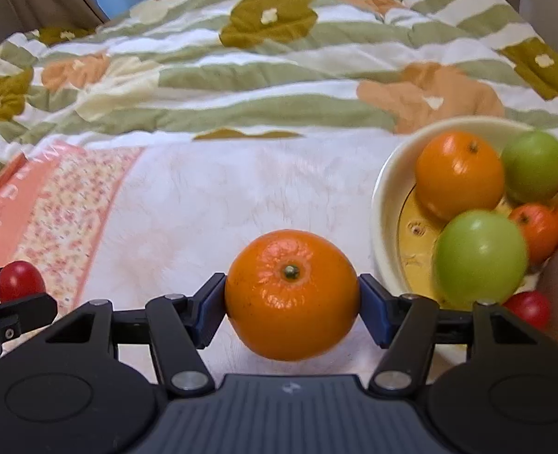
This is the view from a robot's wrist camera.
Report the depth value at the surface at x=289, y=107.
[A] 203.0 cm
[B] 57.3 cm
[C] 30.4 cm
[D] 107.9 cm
B
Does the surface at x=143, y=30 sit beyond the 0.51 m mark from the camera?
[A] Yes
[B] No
A
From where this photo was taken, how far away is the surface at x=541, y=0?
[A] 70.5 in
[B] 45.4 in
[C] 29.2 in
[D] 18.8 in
C
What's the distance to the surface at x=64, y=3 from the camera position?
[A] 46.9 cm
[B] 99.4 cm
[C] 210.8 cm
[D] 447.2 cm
B
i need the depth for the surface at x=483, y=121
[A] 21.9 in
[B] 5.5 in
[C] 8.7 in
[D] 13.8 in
C
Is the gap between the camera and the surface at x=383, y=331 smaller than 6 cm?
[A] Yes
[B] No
B
